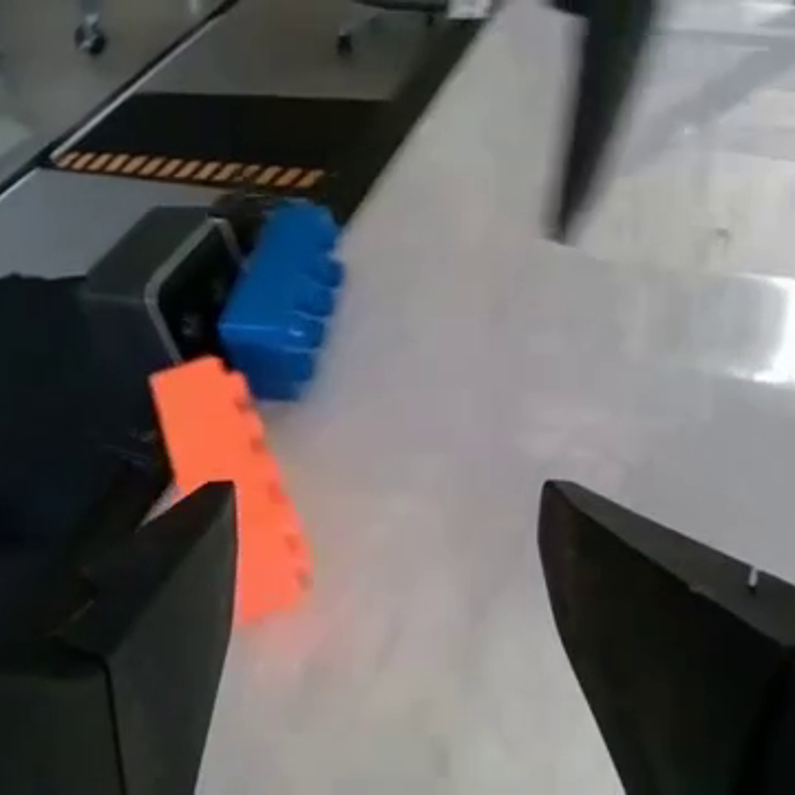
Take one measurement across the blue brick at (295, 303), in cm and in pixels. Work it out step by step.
Real size ≈ 3.4 cm
Endpoints: (236, 284), (330, 315)
Size in the image = sqrt((330 - 236)^2 + (315 - 284)^2) = 99 px
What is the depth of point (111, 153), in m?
2.291
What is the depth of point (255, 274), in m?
0.233
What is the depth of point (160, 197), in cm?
203.2
